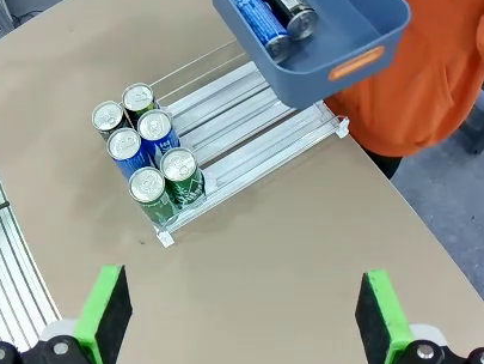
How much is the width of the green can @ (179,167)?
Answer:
5.1 cm
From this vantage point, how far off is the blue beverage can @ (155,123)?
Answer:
62.5 cm
